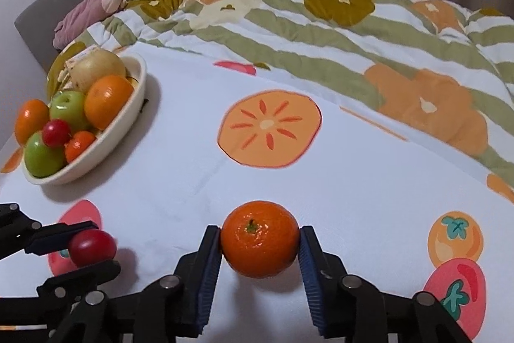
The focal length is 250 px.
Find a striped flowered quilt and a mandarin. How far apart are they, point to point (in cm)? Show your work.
Striped flowered quilt: at (339, 23), depth ≈ 59.1 cm
Mandarin: at (260, 244), depth ≈ 10.0 cm
Gap across the image ≈ 48.9 cm
Depth gap = 59.1 - 10.0 = 49.1 cm
Total distance = √(gap across the image² + depth gap²) = √(48.9² + 49.1²) = 69.3 cm
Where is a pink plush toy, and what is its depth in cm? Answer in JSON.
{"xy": [87, 10], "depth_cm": 74.5}
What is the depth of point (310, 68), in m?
0.504
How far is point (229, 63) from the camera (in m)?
0.290
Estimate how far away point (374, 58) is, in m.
0.485
